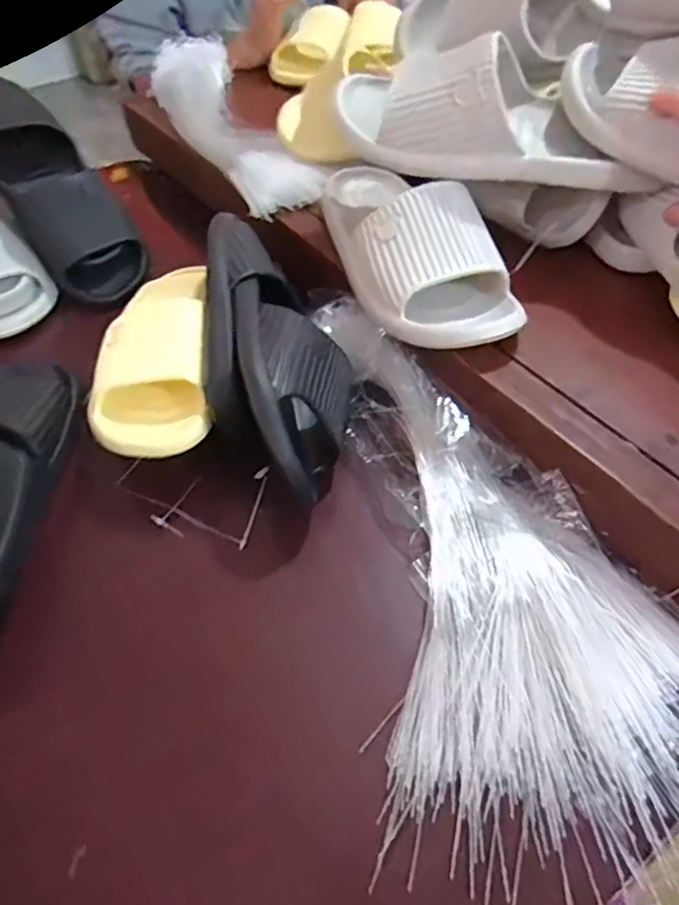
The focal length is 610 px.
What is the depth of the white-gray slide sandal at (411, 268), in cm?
54.4
